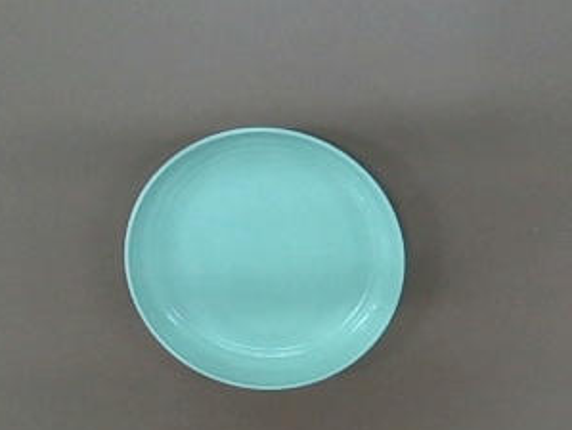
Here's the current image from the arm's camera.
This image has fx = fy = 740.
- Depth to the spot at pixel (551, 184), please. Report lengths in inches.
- I'd estimate 20.6 in.
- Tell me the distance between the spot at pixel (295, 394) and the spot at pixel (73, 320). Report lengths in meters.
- Somewhere around 0.183 m.
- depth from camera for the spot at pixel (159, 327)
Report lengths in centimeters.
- Looks like 54.8 cm.
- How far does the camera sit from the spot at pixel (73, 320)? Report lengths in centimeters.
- 57.4 cm.
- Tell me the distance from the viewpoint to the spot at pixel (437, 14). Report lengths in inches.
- Roughly 19.5 in from the viewpoint.
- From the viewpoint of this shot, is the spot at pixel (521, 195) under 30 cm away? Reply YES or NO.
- NO
